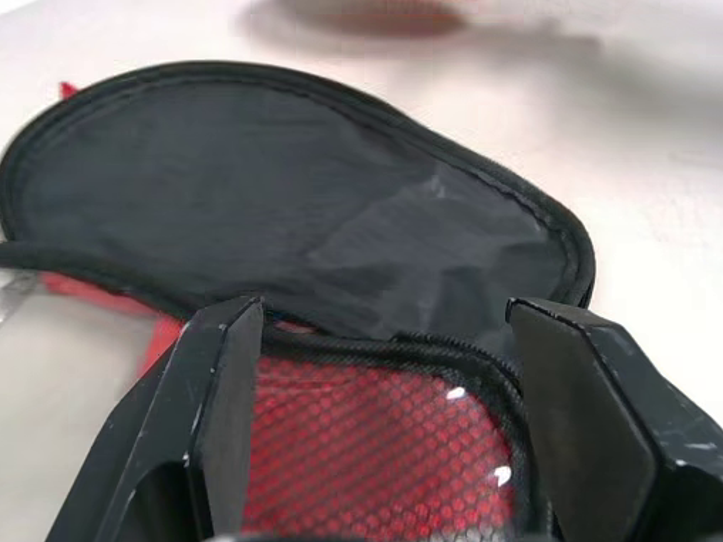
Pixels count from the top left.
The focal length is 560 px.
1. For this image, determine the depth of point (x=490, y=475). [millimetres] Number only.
145
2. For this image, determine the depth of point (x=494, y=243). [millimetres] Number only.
229
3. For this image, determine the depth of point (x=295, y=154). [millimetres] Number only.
265
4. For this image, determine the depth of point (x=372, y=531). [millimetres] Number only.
137
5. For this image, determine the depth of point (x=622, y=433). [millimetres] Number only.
67
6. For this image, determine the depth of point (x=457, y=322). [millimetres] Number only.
197
